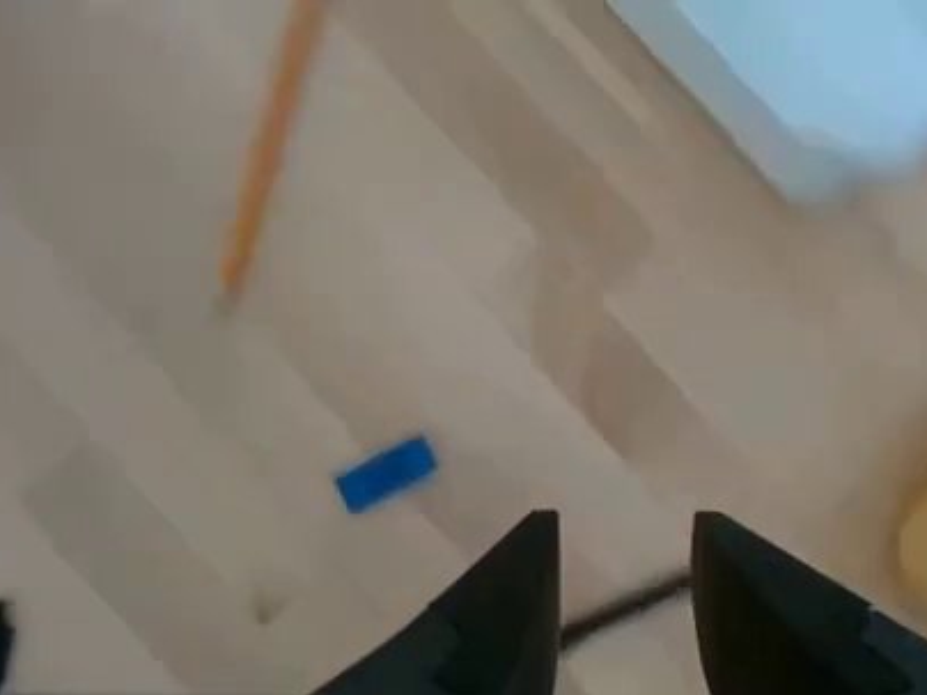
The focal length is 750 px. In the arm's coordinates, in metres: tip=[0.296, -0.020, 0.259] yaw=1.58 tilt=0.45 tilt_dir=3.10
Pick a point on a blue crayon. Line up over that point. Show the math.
Blue crayon: at (400, 466)
Where the gripper would land: (577, 496)
Error right in the image: about -0.089 m
Error up in the image: about 0.015 m
Image right, in the arm's axes = (cos(yaw), sin(yaw)) = (cos(1.58), sin(1.58)) = (-0.009, 1.000)
Image up, in the arm's axes = (-sin(yaw), cos(yaw)) = (-1.000, -0.009)
Move = error right * image right + error up * image up = -0.089 * (-0.009, 1.000) + 0.015 * (-1.000, -0.009) = (-0.014, -0.089) m
New position = tip + move = (0.296, -0.020) + (-0.014, -0.089) = (0.282, -0.109) m
Length of the move = sqrt((-0.014)^2 + (-0.089)^2) = 0.090 m
Lined up to begin with (within 0.02 m)? 0.090 >= 0.02, so no
